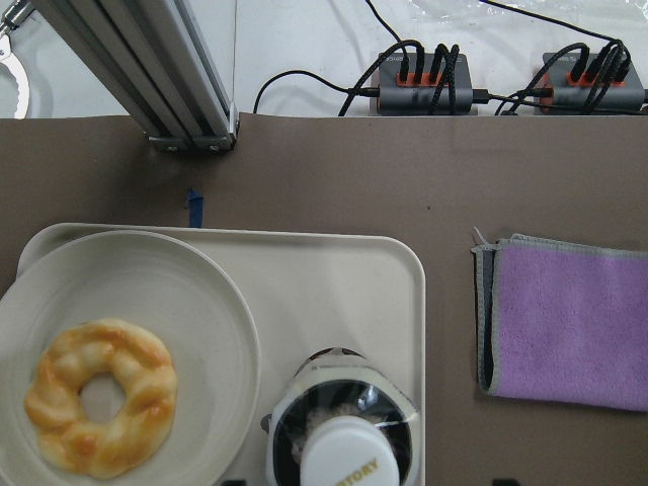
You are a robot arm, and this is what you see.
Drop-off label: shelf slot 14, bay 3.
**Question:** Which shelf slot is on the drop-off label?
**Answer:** The label gives shelf slot 14.

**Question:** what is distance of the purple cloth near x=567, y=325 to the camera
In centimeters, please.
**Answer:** 34.4

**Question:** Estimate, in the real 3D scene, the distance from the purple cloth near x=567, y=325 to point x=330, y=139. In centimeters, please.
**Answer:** 23.1

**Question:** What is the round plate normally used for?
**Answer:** Holding or serving food

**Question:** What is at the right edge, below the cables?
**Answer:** It is a folded purple cloth with a grey border.

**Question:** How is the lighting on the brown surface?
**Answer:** It is fairly dim and even, though details are still clear.

